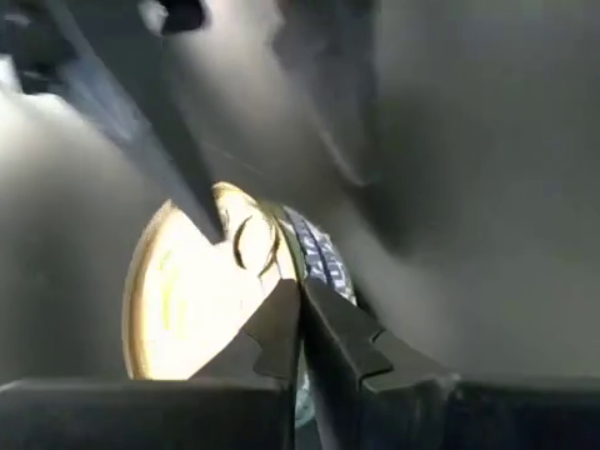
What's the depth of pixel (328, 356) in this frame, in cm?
7.5cm.
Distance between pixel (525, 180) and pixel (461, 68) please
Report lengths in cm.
6.2cm.
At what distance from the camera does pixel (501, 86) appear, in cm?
18.2cm.
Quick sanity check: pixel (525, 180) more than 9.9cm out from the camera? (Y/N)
Y.
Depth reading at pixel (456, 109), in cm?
18.5cm.
